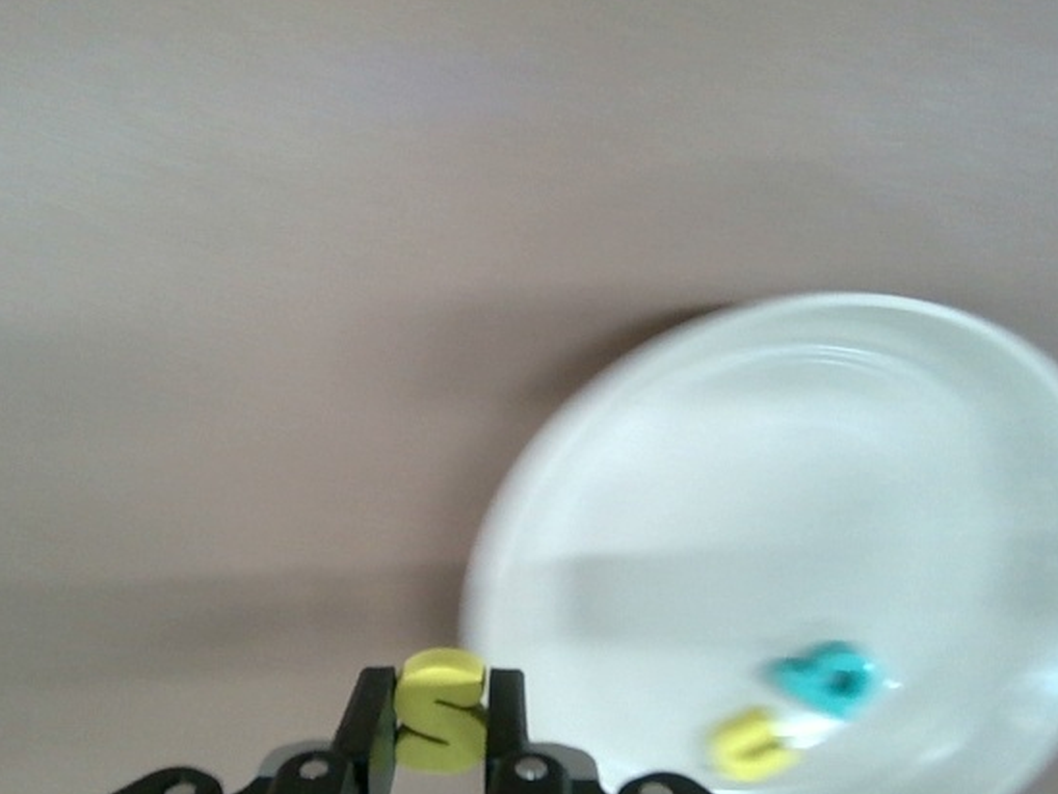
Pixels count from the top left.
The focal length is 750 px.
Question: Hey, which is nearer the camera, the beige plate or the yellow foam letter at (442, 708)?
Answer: the yellow foam letter

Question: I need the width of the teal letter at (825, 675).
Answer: 3.0 centimeters

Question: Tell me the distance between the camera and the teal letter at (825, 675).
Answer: 24.8 centimeters

